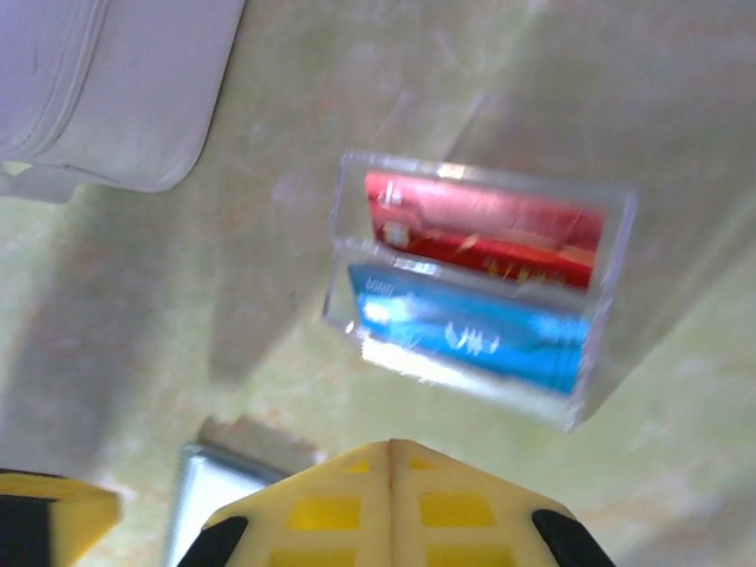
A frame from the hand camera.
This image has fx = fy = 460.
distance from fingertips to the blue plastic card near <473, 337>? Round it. 0.09 m.
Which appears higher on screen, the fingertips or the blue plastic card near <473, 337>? The blue plastic card near <473, 337>.
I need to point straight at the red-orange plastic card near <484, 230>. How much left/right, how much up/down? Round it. 0.03 m to the right; 0.02 m up.
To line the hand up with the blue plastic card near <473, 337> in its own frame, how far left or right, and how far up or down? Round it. 0.03 m to the right; 0.02 m down.
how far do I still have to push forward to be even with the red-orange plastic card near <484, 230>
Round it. 0.09 m.
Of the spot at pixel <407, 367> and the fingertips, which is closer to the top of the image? The spot at pixel <407, 367>.
